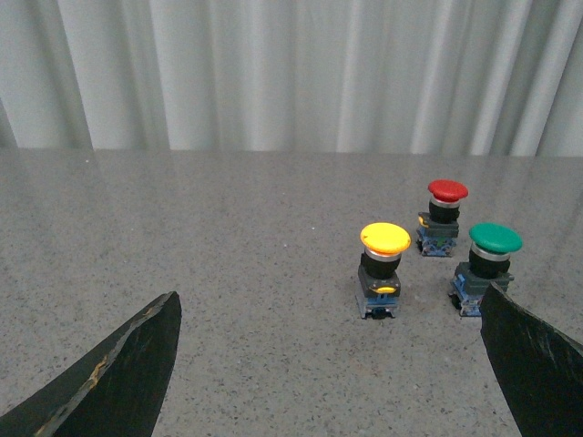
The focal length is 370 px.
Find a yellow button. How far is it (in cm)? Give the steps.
Pixel: (385, 238)
Edge pixels: (361, 238), (410, 238)
Size in pixels = 410 - 361 = 49 px
Real size: about 3.8 cm
Depth = focal length * real size / size in pixels = 370 * 3.8 / 49 = 28.7 cm
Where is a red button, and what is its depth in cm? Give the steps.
Pixel: (446, 190)
Edge pixels: (430, 191), (467, 191)
Size in pixels = 467 - 430 = 37 px
Real size: about 3.6 cm
Depth = focal length * real size / size in pixels = 370 * 3.6 / 37 = 36.0 cm
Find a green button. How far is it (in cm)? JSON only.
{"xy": [496, 238], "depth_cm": 27.8}
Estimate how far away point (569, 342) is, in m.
0.077
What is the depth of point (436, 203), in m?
0.362
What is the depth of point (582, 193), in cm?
53.3
